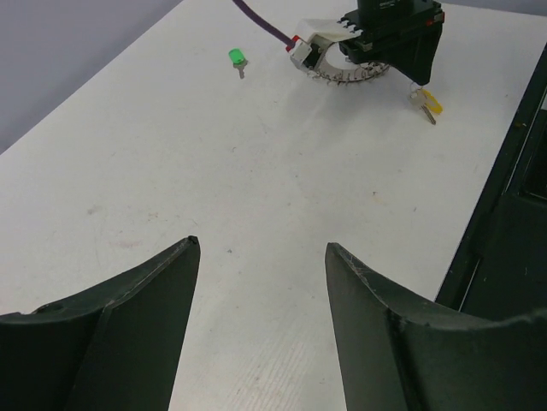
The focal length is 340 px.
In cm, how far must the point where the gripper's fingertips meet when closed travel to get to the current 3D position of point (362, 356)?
7.3

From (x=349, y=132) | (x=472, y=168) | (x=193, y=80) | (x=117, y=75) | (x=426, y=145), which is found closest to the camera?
(x=472, y=168)

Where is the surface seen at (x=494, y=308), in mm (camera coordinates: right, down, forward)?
(216, 96, 323)

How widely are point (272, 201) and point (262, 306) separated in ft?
0.436

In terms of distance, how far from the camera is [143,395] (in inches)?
3.57

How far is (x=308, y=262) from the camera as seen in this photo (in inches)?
14.94

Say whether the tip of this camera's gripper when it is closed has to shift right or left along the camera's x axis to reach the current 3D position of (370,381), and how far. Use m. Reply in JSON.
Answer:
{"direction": "right", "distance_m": 0.028}

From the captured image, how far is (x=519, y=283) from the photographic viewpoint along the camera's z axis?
33.0 cm

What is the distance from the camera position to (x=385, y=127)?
0.461 m

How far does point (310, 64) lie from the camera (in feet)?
1.190

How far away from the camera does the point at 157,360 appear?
0.101m

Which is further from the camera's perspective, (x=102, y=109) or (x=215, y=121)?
(x=102, y=109)

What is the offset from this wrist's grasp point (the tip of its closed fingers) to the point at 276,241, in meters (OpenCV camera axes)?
(0.011, 0.020, 0.251)

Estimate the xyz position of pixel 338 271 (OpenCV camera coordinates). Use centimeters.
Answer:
(2.4, 2.2, 11.9)

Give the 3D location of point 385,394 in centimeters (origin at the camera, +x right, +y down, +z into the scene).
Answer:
(2.4, 4.0, 7.1)

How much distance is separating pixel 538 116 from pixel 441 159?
14.5 centimetres

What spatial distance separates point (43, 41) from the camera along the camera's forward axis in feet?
1.884

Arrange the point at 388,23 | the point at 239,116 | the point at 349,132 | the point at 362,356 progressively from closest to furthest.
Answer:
the point at 362,356 → the point at 388,23 → the point at 349,132 → the point at 239,116

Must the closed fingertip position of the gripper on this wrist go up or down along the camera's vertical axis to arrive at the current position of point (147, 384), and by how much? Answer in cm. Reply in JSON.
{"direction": "down", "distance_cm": 3.2}

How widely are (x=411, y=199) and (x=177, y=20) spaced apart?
620 millimetres

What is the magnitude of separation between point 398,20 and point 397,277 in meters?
0.262

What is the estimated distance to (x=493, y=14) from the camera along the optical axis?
1.781 ft

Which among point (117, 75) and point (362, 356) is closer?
point (362, 356)

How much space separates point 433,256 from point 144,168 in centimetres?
40.6

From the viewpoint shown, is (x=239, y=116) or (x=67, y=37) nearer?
(x=239, y=116)

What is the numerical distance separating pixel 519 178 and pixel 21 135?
0.782 metres

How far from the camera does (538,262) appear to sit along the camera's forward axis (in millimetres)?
337
